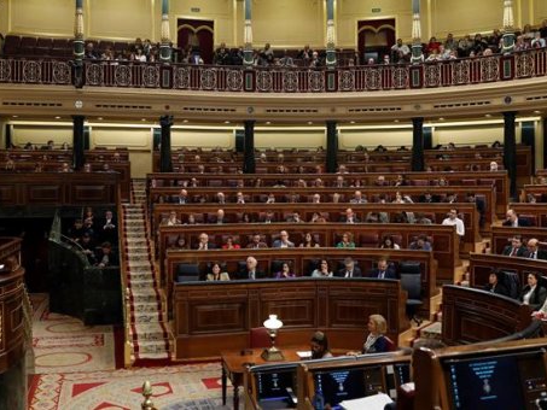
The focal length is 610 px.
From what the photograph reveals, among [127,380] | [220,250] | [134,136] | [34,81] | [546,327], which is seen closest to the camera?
[546,327]

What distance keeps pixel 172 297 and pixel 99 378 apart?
1.73 metres

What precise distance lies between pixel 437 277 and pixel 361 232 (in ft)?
4.72

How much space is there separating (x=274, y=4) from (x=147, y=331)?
1498 centimetres

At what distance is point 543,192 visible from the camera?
11.5 meters

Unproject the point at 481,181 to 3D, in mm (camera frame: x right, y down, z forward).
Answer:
(4365, -495, 12941)

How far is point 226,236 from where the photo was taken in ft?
33.0

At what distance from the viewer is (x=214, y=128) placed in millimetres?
19272

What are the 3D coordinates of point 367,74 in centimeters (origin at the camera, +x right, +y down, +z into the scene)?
(251, -350, 1635)

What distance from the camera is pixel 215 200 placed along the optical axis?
12.6 meters

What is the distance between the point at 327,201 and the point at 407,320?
485 cm

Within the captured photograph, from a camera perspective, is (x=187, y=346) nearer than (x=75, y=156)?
Yes

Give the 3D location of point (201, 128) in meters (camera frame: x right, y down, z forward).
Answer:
(-2.28, -2.41, 19.15)

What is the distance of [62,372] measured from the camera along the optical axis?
7.45m

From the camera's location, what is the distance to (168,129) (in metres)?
16.0

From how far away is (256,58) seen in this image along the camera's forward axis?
17368 millimetres

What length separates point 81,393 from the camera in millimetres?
6657

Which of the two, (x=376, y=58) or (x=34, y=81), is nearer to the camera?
(x=34, y=81)

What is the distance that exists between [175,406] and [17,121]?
13.4m

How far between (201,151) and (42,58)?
5174mm

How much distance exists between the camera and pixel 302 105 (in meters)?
16.5

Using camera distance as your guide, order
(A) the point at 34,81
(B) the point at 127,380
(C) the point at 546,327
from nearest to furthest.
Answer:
(C) the point at 546,327 → (B) the point at 127,380 → (A) the point at 34,81

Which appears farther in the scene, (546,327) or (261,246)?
(261,246)
